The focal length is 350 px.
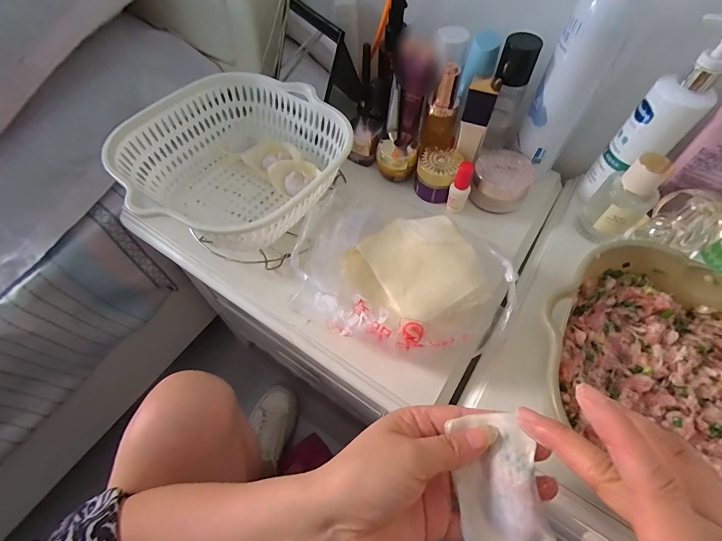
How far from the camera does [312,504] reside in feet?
0.653

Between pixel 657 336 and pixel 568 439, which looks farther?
pixel 657 336

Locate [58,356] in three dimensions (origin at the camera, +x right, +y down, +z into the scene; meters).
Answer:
(-0.433, 0.123, 0.508)

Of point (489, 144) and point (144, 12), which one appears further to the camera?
point (144, 12)

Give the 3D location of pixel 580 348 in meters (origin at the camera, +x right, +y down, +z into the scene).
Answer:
(0.184, 0.065, 0.296)

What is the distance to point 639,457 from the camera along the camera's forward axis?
0.146 meters

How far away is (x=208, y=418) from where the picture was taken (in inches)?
13.51

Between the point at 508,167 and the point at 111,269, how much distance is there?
1.775 ft

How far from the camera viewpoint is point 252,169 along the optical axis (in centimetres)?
42.8

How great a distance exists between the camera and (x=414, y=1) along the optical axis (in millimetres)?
448

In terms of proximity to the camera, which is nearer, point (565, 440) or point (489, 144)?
point (565, 440)

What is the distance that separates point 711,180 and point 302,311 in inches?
16.79

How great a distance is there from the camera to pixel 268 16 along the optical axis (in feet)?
1.634

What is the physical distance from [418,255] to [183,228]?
272mm

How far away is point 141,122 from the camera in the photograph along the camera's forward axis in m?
0.377

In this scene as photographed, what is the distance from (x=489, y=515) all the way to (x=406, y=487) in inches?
2.43

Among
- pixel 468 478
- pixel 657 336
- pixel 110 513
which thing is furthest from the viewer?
pixel 657 336

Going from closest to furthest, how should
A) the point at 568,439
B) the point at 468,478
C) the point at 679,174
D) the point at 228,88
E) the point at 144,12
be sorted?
the point at 568,439, the point at 468,478, the point at 679,174, the point at 228,88, the point at 144,12

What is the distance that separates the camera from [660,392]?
281mm

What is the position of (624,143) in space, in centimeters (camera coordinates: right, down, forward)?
(28.2, -13.6, 37.8)

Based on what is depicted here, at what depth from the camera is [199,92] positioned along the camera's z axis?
0.418 meters

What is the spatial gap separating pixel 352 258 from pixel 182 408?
0.218m

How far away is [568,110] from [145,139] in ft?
1.503
